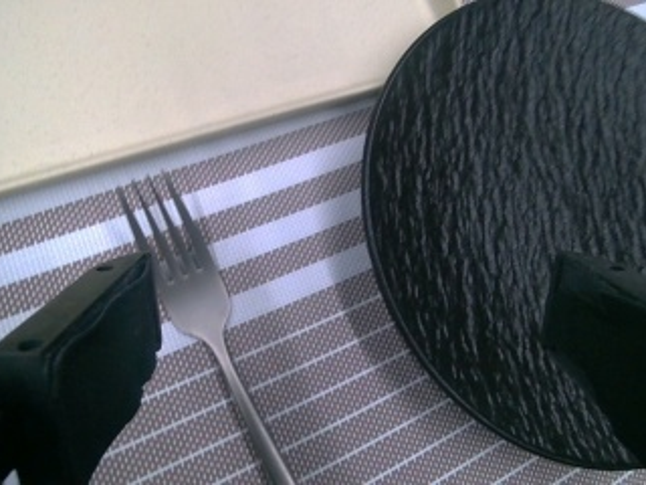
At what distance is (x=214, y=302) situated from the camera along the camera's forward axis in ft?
0.555

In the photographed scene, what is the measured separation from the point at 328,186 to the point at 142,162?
77 mm

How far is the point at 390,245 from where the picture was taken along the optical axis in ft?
0.556

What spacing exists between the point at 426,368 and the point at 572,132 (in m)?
0.138

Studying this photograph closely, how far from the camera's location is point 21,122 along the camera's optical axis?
0.165 m

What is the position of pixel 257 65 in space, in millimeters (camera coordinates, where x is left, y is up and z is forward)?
(29, 78, 192)

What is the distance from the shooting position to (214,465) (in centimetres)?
16.1

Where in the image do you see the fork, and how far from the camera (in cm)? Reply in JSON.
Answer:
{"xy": [186, 281], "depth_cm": 16.9}

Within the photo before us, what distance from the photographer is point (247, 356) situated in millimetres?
170

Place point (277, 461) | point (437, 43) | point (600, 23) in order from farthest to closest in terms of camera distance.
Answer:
point (600, 23) → point (437, 43) → point (277, 461)

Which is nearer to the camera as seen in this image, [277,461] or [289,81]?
[277,461]

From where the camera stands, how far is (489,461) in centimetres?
18.4

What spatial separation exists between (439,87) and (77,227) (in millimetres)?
159

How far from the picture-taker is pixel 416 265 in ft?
0.570

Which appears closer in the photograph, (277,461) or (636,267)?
(277,461)

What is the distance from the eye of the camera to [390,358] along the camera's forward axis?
0.182 metres

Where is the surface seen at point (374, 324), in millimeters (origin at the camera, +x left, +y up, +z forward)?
(-21, -34, 184)

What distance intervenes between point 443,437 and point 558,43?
0.621ft

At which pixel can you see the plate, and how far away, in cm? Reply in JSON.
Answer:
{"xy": [529, 203], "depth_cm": 20.1}
